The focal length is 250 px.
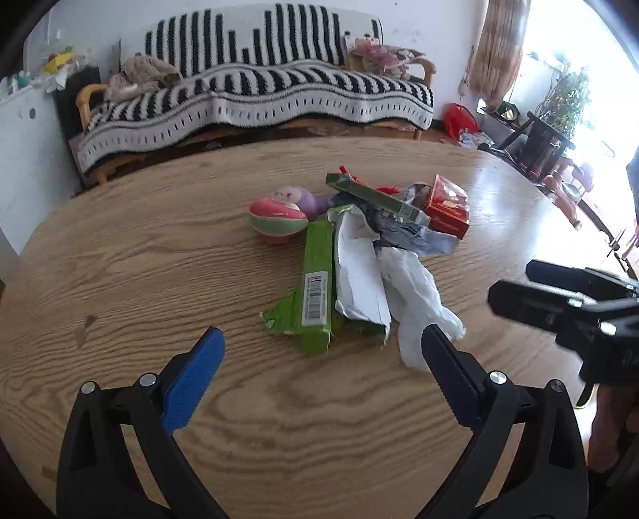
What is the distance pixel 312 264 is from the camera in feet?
0.593

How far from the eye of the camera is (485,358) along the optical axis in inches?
6.59

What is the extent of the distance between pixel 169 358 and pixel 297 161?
0.988 feet

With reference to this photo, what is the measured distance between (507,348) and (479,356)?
4.0 cm

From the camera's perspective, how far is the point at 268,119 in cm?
82.5

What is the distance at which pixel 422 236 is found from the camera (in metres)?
0.195

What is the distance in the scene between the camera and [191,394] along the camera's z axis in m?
0.070

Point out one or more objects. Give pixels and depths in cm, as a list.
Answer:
- crumpled white plastic bag (415, 299): 17.2 cm
- oval wood-grain table (160, 256): 21.0 cm
- flattened green cardboard carton (316, 287): 17.0 cm
- torn white paper sleeve (358, 276): 17.6 cm

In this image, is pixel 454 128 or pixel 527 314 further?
pixel 454 128

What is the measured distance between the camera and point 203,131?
2.488ft

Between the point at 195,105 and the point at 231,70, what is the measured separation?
51.5 centimetres

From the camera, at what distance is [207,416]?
0.128 meters

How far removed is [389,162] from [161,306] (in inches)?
14.61

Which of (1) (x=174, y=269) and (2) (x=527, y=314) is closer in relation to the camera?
(2) (x=527, y=314)

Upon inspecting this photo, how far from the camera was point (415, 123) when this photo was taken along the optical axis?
40.83 inches

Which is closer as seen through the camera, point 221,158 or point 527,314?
point 527,314

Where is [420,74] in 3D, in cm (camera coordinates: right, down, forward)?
(57.1, -106.6, 102.8)

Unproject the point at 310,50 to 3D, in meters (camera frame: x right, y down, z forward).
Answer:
(-0.062, -1.202, 1.037)
